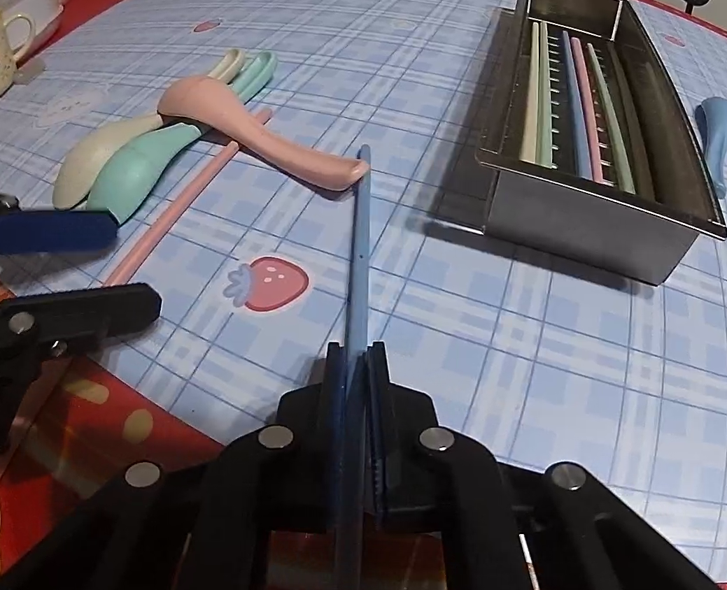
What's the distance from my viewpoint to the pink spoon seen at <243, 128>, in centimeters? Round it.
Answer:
The pink spoon seen at <243, 128> sits about 19 cm away.
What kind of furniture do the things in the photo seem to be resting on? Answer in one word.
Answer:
Table
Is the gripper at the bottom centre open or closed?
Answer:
Closed on an object
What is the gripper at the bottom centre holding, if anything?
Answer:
It is holding a long, thin blue stick that looks like a chopstick.
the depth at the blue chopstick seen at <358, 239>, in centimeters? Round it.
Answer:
Approximately 16 cm.
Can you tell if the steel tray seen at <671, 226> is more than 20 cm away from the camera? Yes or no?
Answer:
no
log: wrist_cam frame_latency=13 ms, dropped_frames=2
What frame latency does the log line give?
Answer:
The log line gives a frame latency of 13 ms.
